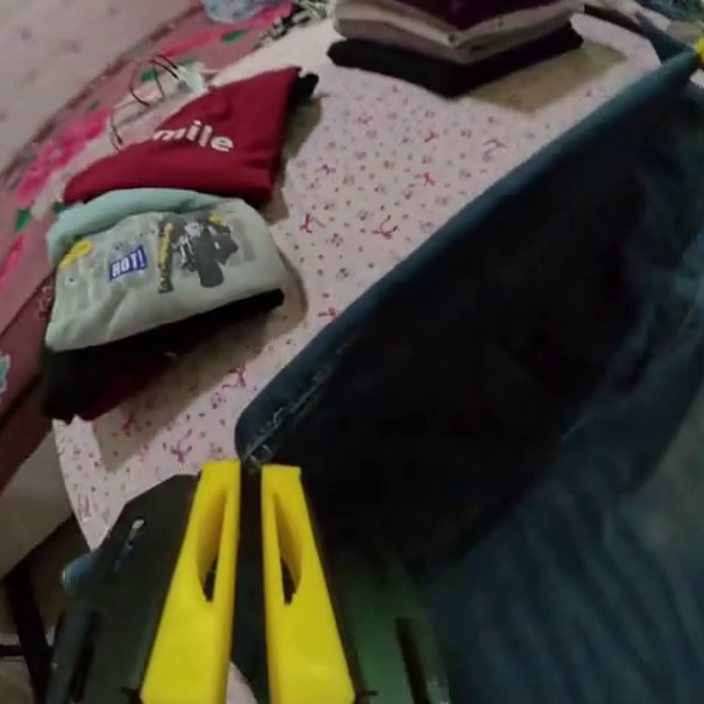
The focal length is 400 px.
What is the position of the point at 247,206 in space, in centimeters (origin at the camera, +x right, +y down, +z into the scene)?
(-10.0, -15.5, 40.2)

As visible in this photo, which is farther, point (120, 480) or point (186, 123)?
point (186, 123)

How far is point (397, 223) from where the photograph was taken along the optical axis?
42.9 centimetres

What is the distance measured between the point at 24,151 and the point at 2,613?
2.24 metres

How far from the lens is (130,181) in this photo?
41.7 centimetres

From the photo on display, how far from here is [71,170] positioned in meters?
1.04

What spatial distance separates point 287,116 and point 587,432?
53.0cm

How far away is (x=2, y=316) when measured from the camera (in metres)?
0.76

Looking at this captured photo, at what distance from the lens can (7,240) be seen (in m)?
1.00

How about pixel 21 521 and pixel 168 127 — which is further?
pixel 21 521

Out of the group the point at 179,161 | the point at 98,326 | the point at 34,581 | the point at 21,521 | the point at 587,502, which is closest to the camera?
the point at 587,502

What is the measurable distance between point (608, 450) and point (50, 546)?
1816mm

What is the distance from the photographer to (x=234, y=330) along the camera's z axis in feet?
1.34

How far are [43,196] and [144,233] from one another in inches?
44.19

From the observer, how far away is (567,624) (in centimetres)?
21.2

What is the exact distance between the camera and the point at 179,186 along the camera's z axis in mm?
429

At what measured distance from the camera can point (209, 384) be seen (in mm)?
387

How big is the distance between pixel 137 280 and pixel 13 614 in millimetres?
1651

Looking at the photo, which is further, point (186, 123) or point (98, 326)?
point (186, 123)

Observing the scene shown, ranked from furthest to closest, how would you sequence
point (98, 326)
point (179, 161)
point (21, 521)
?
point (21, 521), point (179, 161), point (98, 326)

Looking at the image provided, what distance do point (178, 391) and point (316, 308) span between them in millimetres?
169

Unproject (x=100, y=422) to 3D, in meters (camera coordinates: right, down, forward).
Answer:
(-0.296, 0.071, 0.404)

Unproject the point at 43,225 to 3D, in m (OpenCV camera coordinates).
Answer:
(-0.838, -0.432, 0.917)
